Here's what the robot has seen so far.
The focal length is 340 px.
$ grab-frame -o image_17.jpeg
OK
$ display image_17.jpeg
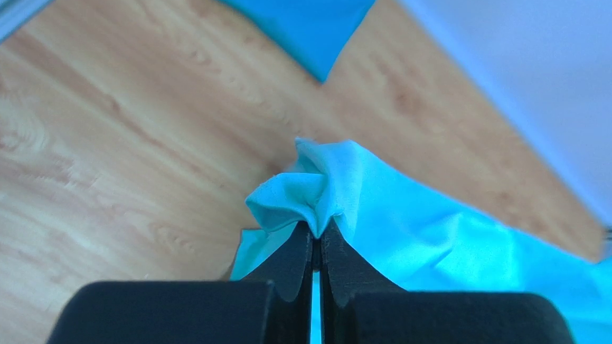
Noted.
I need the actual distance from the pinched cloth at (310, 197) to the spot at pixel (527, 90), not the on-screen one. Approximately 68.1 centimeters.
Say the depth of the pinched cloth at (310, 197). Approximately 14.2 centimeters.
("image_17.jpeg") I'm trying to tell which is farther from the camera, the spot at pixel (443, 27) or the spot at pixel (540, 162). The spot at pixel (540, 162).
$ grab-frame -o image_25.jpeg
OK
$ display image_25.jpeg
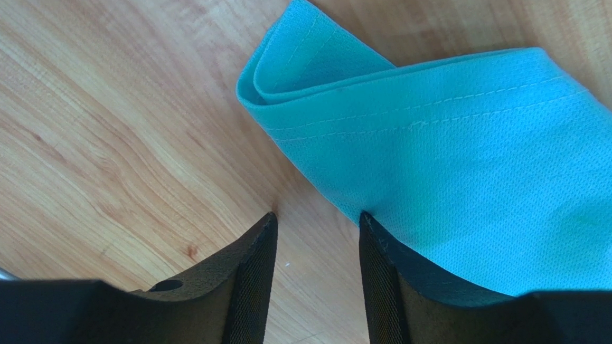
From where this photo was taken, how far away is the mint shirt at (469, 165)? Approximately 12.8 centimeters.
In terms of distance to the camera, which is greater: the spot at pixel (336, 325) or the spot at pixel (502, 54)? The spot at pixel (336, 325).
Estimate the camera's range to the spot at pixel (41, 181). Approximately 14.8 centimeters.
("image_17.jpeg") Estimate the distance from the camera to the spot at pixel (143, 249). Approximately 38.4 centimeters.
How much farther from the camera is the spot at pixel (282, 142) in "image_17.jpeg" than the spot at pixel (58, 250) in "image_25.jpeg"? 30.3 centimeters.
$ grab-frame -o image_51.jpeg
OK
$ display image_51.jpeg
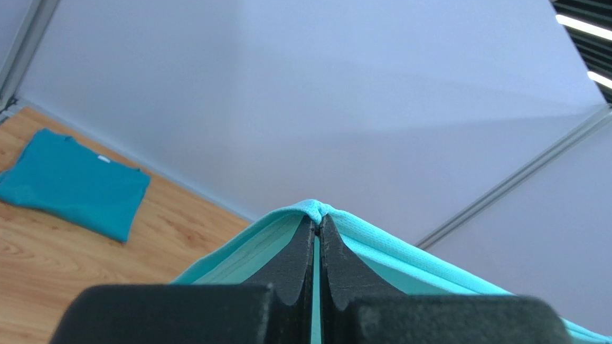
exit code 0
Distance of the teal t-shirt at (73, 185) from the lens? Approximately 67.9 centimeters.
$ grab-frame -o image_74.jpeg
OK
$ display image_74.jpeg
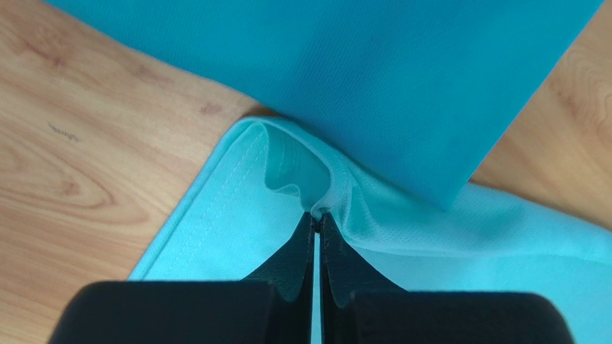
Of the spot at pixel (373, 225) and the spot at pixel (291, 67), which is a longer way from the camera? The spot at pixel (373, 225).
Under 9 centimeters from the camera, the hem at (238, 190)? No.
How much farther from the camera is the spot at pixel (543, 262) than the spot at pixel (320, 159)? Approximately 3.7 centimeters.
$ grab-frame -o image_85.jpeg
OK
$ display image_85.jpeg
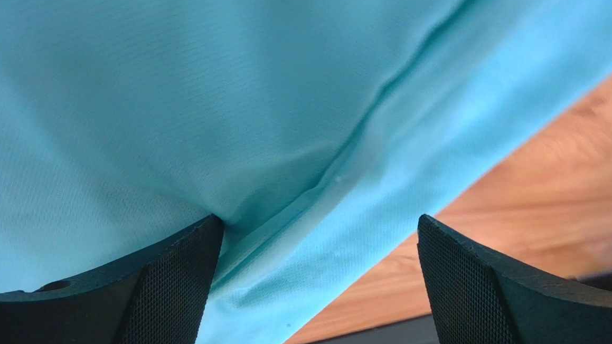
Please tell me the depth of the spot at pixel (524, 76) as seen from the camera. Approximately 15.2 centimeters.
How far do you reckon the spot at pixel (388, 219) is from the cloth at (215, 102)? Approximately 10.7 centimeters.
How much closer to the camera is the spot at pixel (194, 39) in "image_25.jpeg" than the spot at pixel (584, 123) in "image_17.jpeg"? 52.2 centimeters.
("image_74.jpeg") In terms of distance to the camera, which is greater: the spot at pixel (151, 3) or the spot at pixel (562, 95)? The spot at pixel (562, 95).
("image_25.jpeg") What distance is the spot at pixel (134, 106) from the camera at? Approximately 12.7 centimeters.
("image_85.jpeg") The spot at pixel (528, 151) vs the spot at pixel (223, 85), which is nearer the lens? The spot at pixel (223, 85).
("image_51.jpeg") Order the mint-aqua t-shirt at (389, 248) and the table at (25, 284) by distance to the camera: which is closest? The mint-aqua t-shirt.
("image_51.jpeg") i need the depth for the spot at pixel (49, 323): Approximately 52.6 centimeters.
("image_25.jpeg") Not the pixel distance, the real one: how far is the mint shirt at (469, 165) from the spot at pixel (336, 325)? Approximately 11.9 centimeters.
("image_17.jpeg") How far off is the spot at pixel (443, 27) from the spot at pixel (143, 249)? Approximately 60.8 centimeters.
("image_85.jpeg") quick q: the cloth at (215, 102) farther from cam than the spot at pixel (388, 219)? No.
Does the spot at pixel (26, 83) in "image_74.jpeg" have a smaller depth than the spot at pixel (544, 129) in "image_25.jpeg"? No.
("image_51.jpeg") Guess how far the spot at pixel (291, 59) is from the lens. Approximately 76.8 centimeters.
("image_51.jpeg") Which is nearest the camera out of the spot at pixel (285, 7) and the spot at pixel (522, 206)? The spot at pixel (285, 7).
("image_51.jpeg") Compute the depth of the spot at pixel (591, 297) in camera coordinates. Approximately 94.5 centimeters.
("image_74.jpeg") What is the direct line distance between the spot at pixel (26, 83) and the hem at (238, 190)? Approximately 9.9 centimeters.
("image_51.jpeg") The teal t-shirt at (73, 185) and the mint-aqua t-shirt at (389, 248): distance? Approximately 71.0 centimeters.
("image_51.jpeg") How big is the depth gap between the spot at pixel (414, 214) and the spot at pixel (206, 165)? Approximately 18.1 centimeters.
